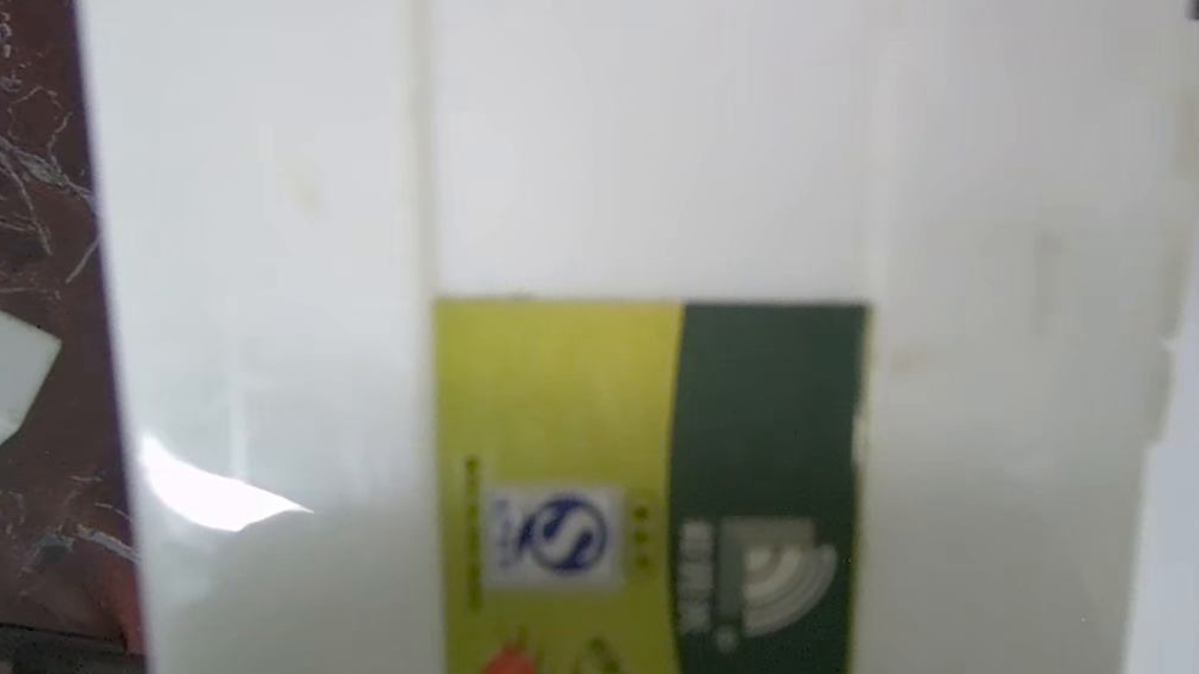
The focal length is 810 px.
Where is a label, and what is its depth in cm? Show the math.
Position in the image: (645, 430)
Edges: (447, 633), (849, 633)
Span in pixels = 849 - 447 = 402 px
Real span ~ 2.9 cm
Depth = focal length * real span / span in pixels = 810 * 2.9 / 402 = 5.8 cm
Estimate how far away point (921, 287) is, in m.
0.057
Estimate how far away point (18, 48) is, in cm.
28.8
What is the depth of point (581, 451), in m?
0.057
